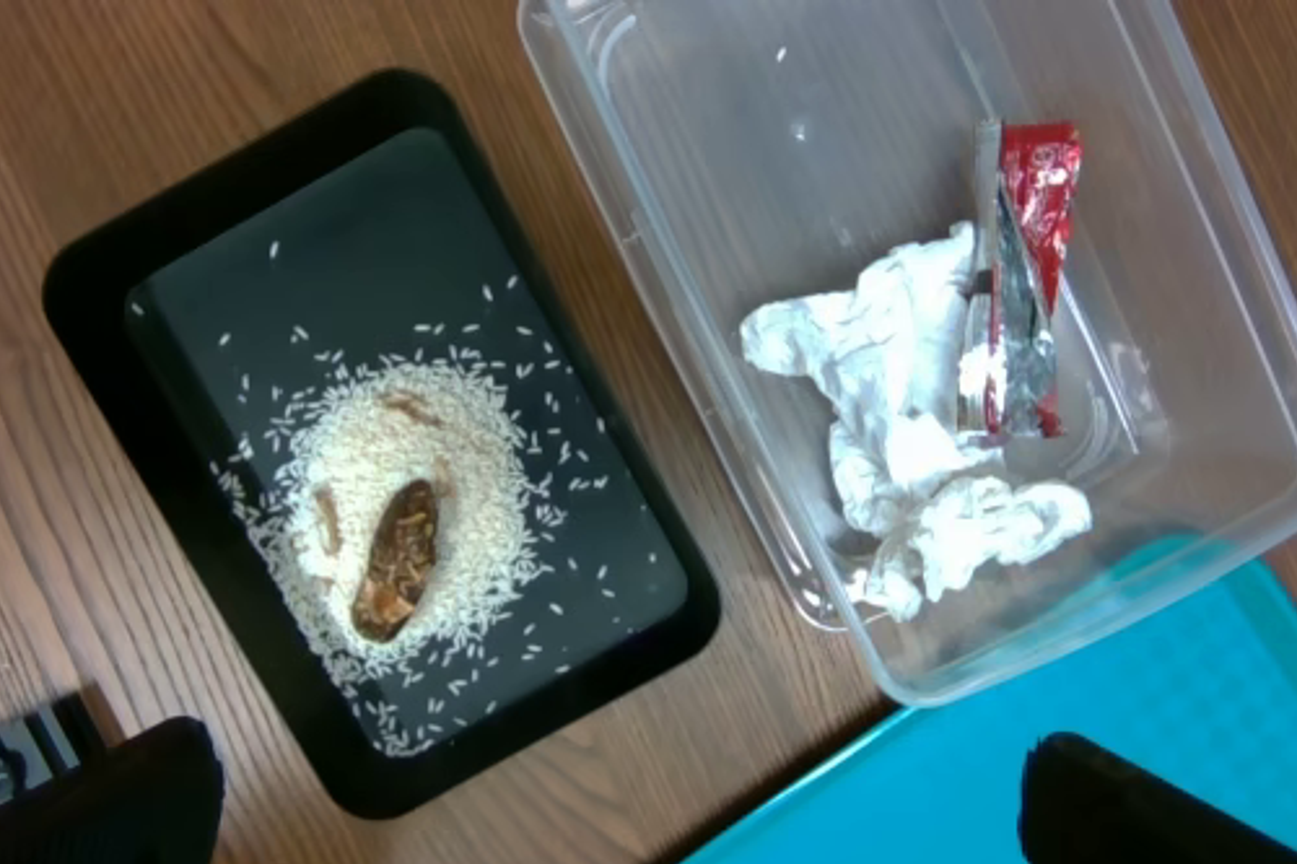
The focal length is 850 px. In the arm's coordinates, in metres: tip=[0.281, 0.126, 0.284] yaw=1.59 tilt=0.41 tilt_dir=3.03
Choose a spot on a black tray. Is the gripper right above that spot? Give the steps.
Black tray: at (359, 190)
Spot straight below the gripper: (586, 512)
Gap right in the image ~ -0.101 m
Gap up in the image ~ 0.140 m
Image right, in the arm's axes = (cos(yaw), sin(yaw)) = (cos(1.59), sin(1.59)) = (-0.019, 1.000)
Image up, in the arm's axes = (-sin(yaw), cos(yaw)) = (-1.000, -0.019)
Move = gap right * image right + gap up * image up = -0.101 * (-0.019, 1.000) + 0.140 * (-1.000, -0.019) = (-0.138, -0.104) m
Goal = tip + move = (0.281, 0.126) + (-0.138, -0.104) = (0.143, 0.022) m
Length of the move = sqrt((-0.138)**2 + (-0.104)**2) = 0.173 m
Lined up (within 0.02 m)? 0.173 >= 0.02, so no
